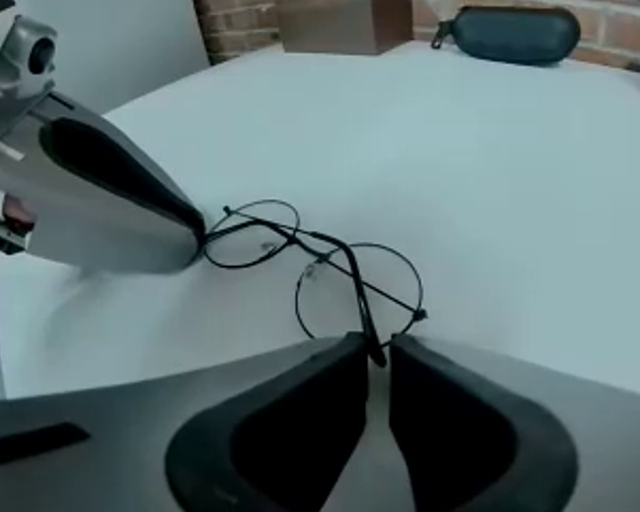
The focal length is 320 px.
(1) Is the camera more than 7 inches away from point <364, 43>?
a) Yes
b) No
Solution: a)
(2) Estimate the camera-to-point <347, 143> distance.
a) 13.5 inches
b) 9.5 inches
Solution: b)
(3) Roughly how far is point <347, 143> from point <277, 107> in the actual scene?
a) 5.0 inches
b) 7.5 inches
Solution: a)
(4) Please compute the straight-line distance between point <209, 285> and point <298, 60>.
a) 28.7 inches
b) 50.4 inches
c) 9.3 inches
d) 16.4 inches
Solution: d)
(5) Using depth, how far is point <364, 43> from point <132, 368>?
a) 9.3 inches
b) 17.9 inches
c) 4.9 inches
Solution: b)
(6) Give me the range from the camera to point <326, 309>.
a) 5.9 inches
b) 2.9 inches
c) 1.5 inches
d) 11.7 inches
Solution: a)
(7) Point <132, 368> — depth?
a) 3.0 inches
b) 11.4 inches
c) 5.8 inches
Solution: c)
